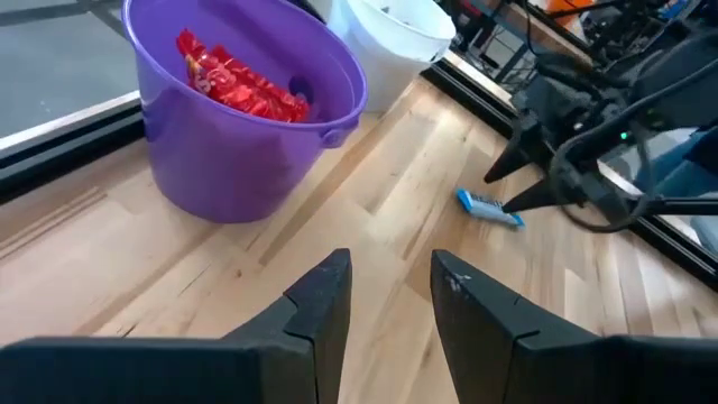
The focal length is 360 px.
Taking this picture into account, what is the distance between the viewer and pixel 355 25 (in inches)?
14.39

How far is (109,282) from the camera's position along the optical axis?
0.212 m

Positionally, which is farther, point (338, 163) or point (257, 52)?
point (338, 163)

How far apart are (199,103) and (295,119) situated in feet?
0.400

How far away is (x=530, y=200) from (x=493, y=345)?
0.360 m

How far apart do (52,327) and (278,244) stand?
0.454 ft

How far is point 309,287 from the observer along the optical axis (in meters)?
0.077

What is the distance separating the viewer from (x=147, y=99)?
0.200 meters

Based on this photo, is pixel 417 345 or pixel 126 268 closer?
pixel 126 268

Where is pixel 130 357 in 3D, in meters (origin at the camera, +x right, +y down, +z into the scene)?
(-0.022, 0.014, 0.034)

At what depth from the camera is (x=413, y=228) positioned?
0.357m

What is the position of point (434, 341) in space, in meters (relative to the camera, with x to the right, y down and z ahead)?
(0.058, 0.108, 0.288)

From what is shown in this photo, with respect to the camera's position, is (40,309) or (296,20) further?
(296,20)

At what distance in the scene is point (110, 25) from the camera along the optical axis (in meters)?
1.594

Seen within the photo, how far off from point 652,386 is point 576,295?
43.7 centimetres

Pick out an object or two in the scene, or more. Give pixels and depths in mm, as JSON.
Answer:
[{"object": "purple cup", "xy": [241, 112], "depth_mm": 178}]

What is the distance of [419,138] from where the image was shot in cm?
46.6

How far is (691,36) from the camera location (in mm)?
267
